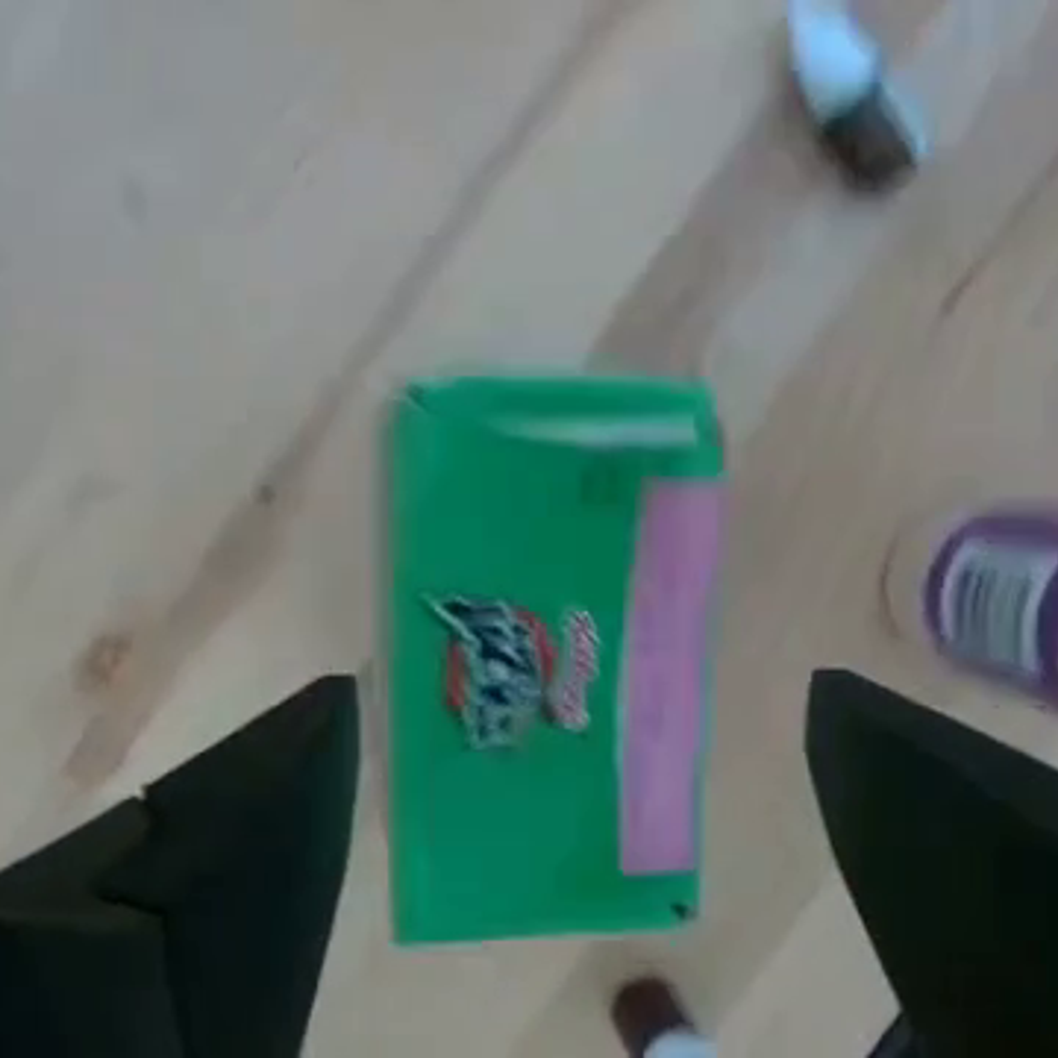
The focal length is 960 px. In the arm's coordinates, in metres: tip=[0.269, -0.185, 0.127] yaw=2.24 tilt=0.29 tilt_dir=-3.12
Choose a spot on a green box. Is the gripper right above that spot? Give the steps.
Green box: pixel (553, 648)
Spot straight below the gripper: (549, 672)
Gap right in the image: about 0.001 m
Gap up in the image: about 0.003 m
Image right, in the arm's axes = (cos(yaw), sin(yaw)) = (cos(2.24), sin(2.24)) = (-0.620, 0.784)
Image up, in the arm's axes = (-sin(yaw), cos(yaw)) = (-0.784, -0.620)
Move = gap right * image right + gap up * image up = 0.001 * (-0.620, 0.784) + 0.003 * (-0.784, -0.620) = (-0.003, -0.001) m
Target = tip + move = (0.269, -0.185) + (-0.003, -0.001) = (0.266, -0.186) m
Distance to move = sqrt((-0.003)^2 + (-0.001)^2) = 0.003 m
Lined up (within 0.02 m)? 0.003 < 0.02, so yes
